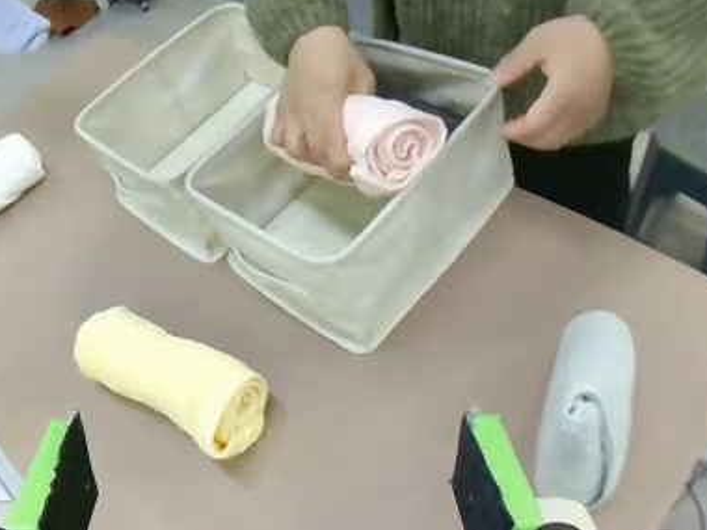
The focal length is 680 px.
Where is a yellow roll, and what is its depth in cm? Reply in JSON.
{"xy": [211, 395], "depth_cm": 57.7}
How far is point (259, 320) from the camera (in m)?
0.716
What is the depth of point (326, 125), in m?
0.565
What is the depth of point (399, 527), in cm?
53.7
